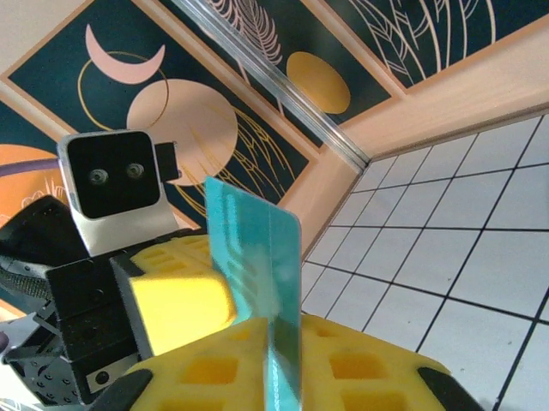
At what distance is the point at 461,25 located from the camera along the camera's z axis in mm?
477

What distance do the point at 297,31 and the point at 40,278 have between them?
0.654 meters

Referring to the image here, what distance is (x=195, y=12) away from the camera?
78.6 cm

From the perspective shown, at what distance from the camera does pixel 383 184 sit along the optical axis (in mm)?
713

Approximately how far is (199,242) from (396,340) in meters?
0.343

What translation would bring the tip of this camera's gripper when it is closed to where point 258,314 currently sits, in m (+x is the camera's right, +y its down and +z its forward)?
(-0.007, -0.003, 0.008)

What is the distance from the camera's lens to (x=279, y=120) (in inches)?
34.15

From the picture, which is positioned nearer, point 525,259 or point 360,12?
point 525,259

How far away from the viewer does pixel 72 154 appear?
6.30 inches

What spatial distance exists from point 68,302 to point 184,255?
6.1 centimetres

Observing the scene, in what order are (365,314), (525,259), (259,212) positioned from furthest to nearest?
1. (365,314)
2. (525,259)
3. (259,212)

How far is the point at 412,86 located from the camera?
0.620 meters

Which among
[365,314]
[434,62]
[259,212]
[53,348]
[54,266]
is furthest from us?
[434,62]

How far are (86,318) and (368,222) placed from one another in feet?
1.871

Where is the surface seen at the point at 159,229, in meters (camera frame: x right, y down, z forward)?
(-0.064, 0.012, 0.190)

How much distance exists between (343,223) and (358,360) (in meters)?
0.689

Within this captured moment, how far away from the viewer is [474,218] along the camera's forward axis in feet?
1.446

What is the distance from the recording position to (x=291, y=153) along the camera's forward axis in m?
0.875

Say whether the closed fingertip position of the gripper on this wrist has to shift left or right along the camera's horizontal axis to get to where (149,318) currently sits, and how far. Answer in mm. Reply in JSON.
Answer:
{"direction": "left", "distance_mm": 47}

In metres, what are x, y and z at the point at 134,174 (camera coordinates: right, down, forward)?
(-0.074, -0.019, 0.179)

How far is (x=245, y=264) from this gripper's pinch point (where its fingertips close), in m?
0.023

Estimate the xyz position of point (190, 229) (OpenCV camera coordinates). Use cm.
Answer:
(-4.7, 1.1, 19.0)

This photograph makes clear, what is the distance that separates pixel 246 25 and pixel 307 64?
169 mm

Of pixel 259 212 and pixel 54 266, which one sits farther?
pixel 54 266

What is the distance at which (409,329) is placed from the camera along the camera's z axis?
40.7 cm

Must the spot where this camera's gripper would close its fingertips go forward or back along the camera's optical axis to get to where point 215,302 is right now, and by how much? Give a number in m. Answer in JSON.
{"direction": "forward", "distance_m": 0.024}

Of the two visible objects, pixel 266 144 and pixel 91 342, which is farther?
pixel 266 144
